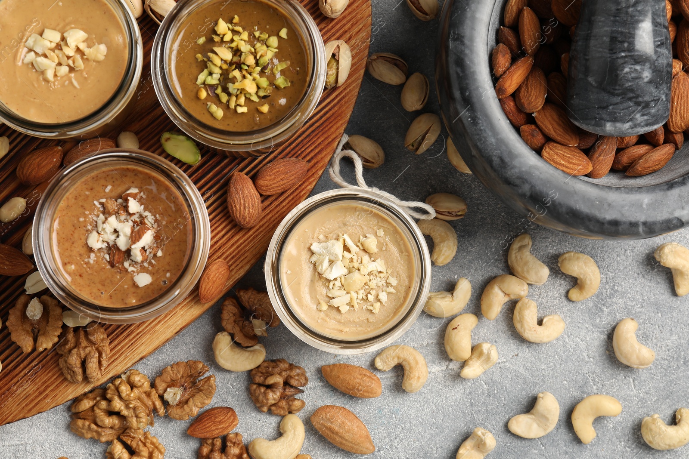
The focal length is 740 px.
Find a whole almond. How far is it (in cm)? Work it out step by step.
Pixel: (343, 429)
Endpoints: (315, 411), (374, 451)
Span in the image = √((374 - 315)² + (451 - 411)²) = 71 px
True span ≈ 2.6 cm
Distance from the camera = focal length · true span / span in the image = 740 · 2.6 / 71 = 27.1 cm
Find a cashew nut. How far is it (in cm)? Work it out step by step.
Pixel: (592, 413)
Endpoints: (574, 432), (613, 397)
Span in the image = √((613 - 574)² + (432 - 397)²) = 52 px
True span ≈ 1.9 cm
Distance from the camera = focal length · true span / span in the image = 740 · 1.9 / 52 = 27.0 cm
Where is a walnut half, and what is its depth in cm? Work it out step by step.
Pixel: (83, 353)
Endpoints: (72, 382), (95, 324)
Span in the image = √((95 - 72)² + (382 - 324)²) = 62 px
True span ≈ 2.1 cm
Distance from the camera = focal length · true span / span in the image = 740 · 2.1 / 62 = 25.1 cm
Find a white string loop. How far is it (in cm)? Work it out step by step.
Pixel: (363, 185)
Endpoints: (333, 158), (430, 218)
Span in the image = √((430 - 333)² + (218 - 158)²) = 114 px
True span ≈ 3.9 cm
Distance from the camera = focal length · true span / span in the image = 740 · 3.9 / 114 = 25.3 cm
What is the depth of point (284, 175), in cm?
24.2
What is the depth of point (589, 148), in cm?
22.9
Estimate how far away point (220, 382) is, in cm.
27.3
